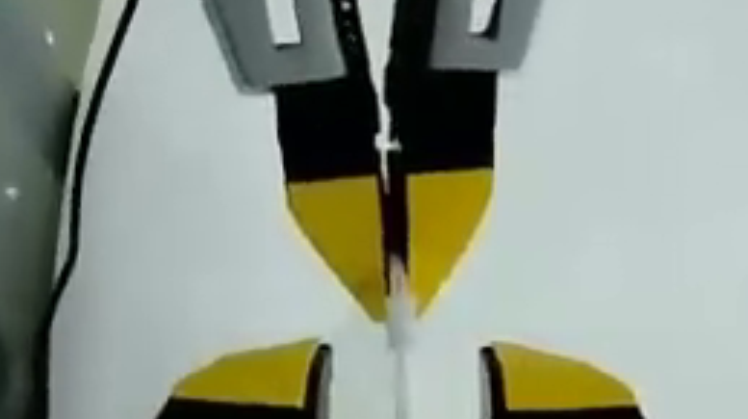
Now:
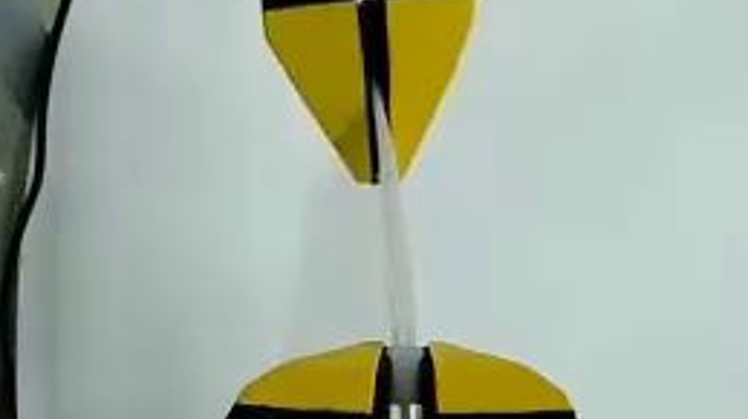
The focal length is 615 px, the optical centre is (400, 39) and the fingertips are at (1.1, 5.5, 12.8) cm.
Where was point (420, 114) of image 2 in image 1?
[438, 270]
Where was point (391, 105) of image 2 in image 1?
[409, 267]
